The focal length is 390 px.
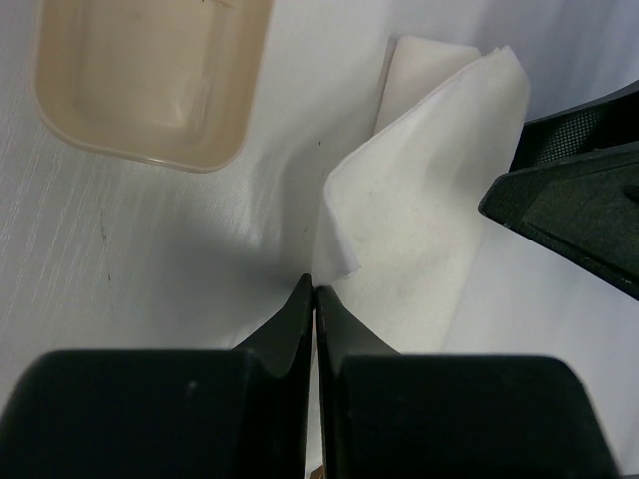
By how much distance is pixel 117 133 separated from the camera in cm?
10.6

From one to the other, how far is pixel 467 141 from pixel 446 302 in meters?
0.071

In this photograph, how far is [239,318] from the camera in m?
0.139

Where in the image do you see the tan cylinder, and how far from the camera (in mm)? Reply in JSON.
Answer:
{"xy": [150, 80], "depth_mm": 108}

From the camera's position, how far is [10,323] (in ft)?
0.345

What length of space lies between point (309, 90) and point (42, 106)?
77 millimetres

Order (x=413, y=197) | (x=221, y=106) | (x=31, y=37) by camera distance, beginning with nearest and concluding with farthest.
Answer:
(x=31, y=37) → (x=221, y=106) → (x=413, y=197)

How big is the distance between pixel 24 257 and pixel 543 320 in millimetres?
261

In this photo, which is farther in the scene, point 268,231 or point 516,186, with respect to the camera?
point 268,231

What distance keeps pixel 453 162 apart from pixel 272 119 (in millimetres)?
71

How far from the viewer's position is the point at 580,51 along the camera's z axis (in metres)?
0.201

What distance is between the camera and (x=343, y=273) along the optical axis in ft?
0.417

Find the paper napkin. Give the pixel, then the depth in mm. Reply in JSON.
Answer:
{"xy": [419, 220], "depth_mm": 151}

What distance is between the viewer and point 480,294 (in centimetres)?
20.5

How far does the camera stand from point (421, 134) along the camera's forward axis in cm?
13.9

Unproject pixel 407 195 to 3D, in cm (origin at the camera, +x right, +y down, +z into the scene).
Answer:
(3.2, -1.7, 14.5)

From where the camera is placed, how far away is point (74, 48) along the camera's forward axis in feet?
0.317

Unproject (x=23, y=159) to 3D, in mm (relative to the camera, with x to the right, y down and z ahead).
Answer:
(-76, -21, 99)

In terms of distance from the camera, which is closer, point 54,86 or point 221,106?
point 54,86
